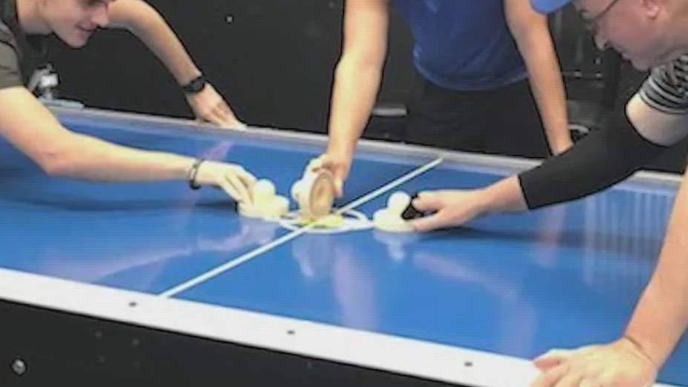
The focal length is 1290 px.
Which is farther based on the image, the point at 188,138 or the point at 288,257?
the point at 188,138

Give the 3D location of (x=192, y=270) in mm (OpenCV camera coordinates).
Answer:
(-244, 124, 2137)

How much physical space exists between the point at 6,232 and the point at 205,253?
1.31 feet

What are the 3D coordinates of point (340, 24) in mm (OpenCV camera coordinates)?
(-12, -591, 4496)

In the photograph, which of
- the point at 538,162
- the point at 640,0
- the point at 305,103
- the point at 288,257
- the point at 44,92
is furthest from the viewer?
the point at 305,103

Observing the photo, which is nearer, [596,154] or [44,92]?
[596,154]

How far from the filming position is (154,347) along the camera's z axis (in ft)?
6.25

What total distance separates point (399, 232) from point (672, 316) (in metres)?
0.82

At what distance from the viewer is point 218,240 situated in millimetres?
2308

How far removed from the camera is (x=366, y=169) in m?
2.85

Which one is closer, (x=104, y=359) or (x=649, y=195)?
(x=104, y=359)

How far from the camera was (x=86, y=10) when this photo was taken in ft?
8.79

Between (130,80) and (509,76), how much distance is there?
6.92 feet

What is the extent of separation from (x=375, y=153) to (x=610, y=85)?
53.3 inches

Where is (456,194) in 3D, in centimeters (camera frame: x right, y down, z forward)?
(21, 0, 237)

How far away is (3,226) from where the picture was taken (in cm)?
242

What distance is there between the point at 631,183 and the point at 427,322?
930 millimetres

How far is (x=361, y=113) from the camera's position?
9.39 feet

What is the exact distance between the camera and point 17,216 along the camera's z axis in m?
2.50

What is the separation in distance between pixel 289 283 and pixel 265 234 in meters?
0.30

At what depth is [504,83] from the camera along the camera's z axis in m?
3.25

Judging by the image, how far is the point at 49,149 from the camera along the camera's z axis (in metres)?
2.56

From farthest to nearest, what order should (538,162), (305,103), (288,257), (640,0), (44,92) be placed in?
(305,103), (44,92), (538,162), (288,257), (640,0)
